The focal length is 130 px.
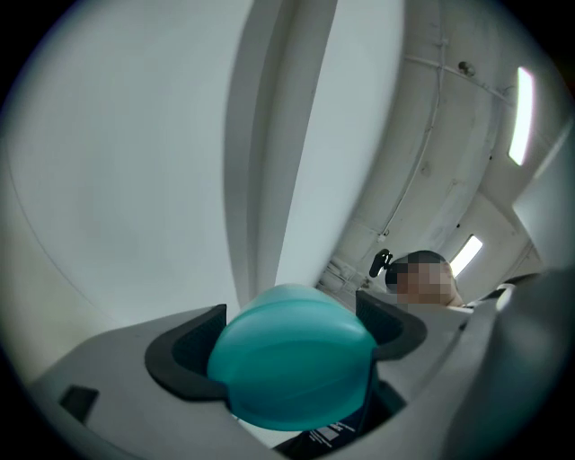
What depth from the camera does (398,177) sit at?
1.33 metres

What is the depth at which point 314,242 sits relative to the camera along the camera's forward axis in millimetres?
909

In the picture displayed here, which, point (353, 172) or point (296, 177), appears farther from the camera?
point (353, 172)

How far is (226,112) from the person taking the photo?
28.4 cm

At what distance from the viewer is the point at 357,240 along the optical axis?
6.481 feet

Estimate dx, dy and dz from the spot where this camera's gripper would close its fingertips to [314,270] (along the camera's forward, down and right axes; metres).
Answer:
(1.426, 0.448, 0.275)

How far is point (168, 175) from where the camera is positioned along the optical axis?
0.857ft

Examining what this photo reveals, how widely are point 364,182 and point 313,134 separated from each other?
1296mm

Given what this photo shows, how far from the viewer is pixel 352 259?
6.999 feet

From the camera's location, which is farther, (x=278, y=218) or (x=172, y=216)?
(x=278, y=218)

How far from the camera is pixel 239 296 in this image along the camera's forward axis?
838 millimetres

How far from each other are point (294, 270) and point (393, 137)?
6.016ft

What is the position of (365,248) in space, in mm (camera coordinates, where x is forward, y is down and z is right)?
(1926, 311, 1165)

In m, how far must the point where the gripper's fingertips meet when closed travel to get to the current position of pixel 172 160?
0.40

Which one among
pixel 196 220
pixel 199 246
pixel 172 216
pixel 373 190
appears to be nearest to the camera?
pixel 172 216

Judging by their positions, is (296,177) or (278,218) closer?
(296,177)

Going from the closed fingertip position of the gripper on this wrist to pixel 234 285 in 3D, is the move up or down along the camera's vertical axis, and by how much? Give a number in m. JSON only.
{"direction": "down", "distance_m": 0.282}

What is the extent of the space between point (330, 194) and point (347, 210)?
708 millimetres

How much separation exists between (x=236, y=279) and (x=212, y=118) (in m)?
0.75

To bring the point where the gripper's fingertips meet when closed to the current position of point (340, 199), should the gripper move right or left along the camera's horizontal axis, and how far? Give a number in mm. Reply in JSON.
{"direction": "right", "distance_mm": 345}

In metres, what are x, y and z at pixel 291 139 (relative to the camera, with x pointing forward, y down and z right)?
(0.361, -0.265, 0.005)

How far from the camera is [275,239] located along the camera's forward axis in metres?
0.58

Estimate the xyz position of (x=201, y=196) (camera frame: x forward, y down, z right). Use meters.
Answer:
(0.362, -0.097, -0.267)

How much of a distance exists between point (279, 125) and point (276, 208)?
0.954ft

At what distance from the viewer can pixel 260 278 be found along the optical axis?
0.83m

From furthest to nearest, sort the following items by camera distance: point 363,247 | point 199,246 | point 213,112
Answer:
point 363,247 → point 199,246 → point 213,112

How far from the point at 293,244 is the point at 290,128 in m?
0.48
